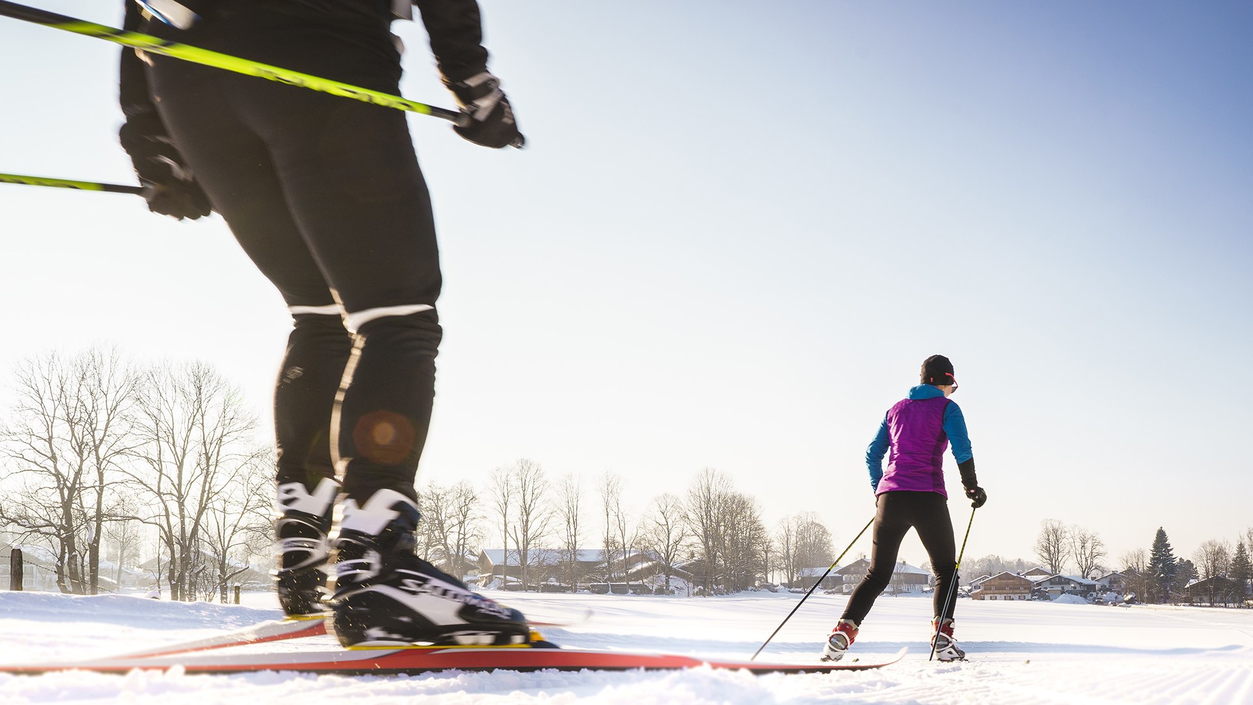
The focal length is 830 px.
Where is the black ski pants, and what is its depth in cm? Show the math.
Location: (322, 232)
Endpoints: (254, 6), (401, 492)
Size in the image = √((401 - 254)² + (492 - 6)²) = 508 px
True size ≈ 82.1 cm
Depth = focal length × true size / size in the image = 830 × 82.1 / 508 = 134.1 cm
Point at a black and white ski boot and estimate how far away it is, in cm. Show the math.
Location: (406, 585)
Endpoints: (336, 537), (524, 642)
Size in the image = √((524 - 336)² + (642 - 537)²) = 215 px
True size ≈ 31.4 cm
Depth = focal length × true size / size in the image = 830 × 31.4 / 215 = 121.2 cm
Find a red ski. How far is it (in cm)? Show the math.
Location: (281, 635)
Endpoints: (125, 655), (587, 610)
Size in the image = √((587 - 125)² + (655 - 610)²) = 464 px
True size ≈ 76.5 cm
Depth = focal length × true size / size in the image = 830 × 76.5 / 464 = 136.8 cm
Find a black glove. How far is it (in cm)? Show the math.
Location: (162, 170)
Endpoints: (129, 117), (193, 220)
Size in the image = √((193 - 129)² + (220 - 117)²) = 121 px
True size ≈ 25.2 cm
Depth = focal length × true size / size in the image = 830 × 25.2 / 121 = 172.9 cm
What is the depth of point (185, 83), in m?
1.416
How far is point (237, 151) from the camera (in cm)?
145.0
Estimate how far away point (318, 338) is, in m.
1.656
